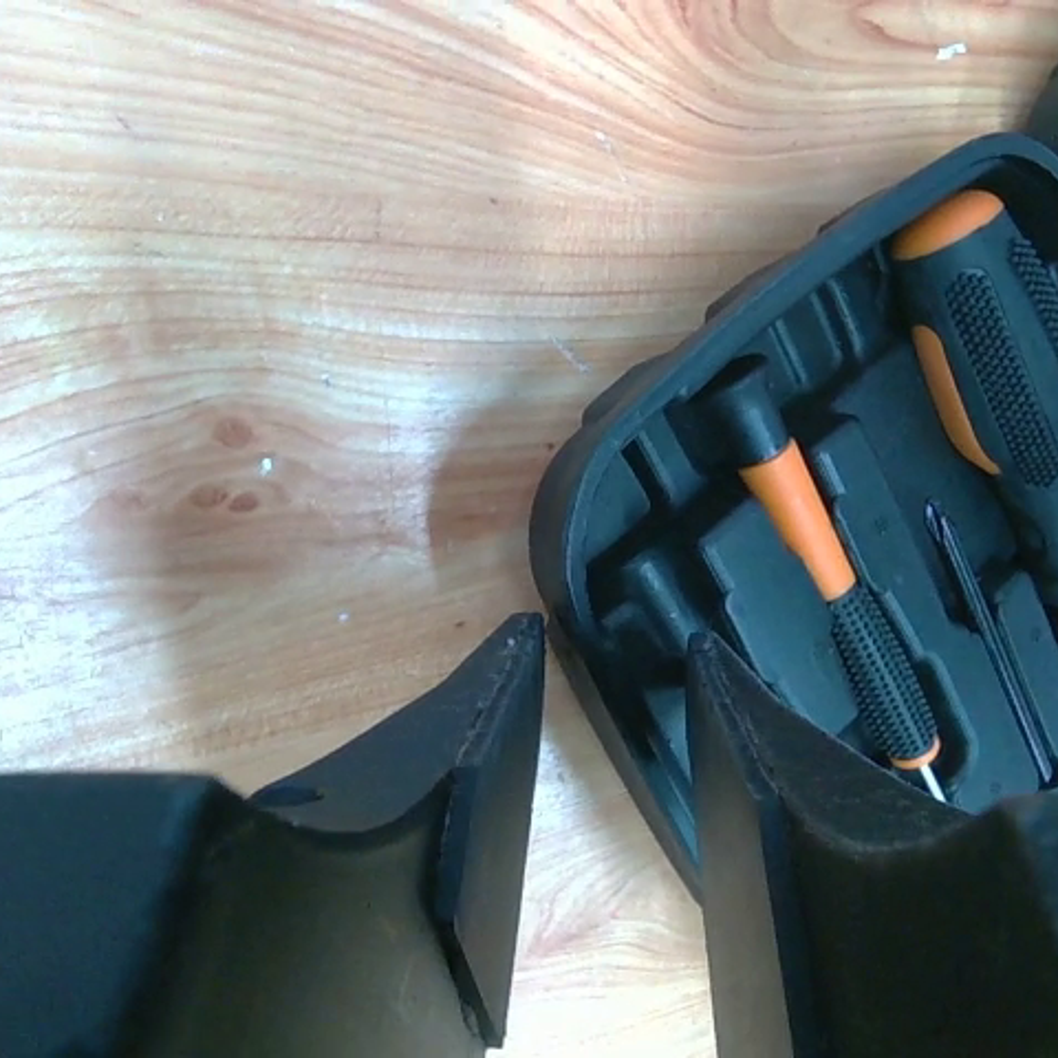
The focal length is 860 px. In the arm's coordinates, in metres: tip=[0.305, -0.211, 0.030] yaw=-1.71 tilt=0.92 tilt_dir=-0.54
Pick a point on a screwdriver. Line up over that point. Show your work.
Screwdriver: at (1001, 353)
Where the gripper would land: (611, 643)
Gap right in the image ≈ 0.079 m
Gap up in the image ≈ 0.056 m
Image right, in the arm's axes = (cos(yaw), sin(yaw)) = (cos(-1.71), sin(-1.71)) = (-0.139, -0.990)
Image up, in the arm's axes = (-sin(yaw), cos(yaw)) = (0.990, -0.139)
Move = gap right × image right + gap up × image up = 0.079 × (-0.139, -0.990) + 0.056 × (0.990, -0.139) = (0.044, -0.086) m
Target = tip + move = (0.305, -0.211) + (0.044, -0.086) = (0.349, -0.297) m
Length of the move = √(0.044² + (-0.086)²) = 0.097 m
Already lined up (within 0.02 m)? 0.097 ≥ 0.02, so no
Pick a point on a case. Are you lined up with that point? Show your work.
Case: at (657, 552)
Where the gripper would land: (611, 643)
Gap right in the image ≈ 0.008 m
Gap up in the image ≈ 0.016 m
Image right, in the arm's axes = (cos(yaw), sin(yaw)) = (cos(-1.71), sin(-1.71)) = (-0.139, -0.990)
Image up, in the arm's axes = (-sin(yaw), cos(yaw)) = (0.990, -0.139)
Move = gap right × image right + gap up × image up = 0.008 × (-0.139, -0.990) + 0.016 × (0.990, -0.139) = (0.015, -0.010) m
Target = tip + move = (0.305, -0.211) + (0.015, -0.010) = (0.320, -0.221) m
Length of the move = √(0.015² + (-0.010)²) = 0.018 m
Lined up (within 0.02 m)? 0.018 < 0.02, so yes
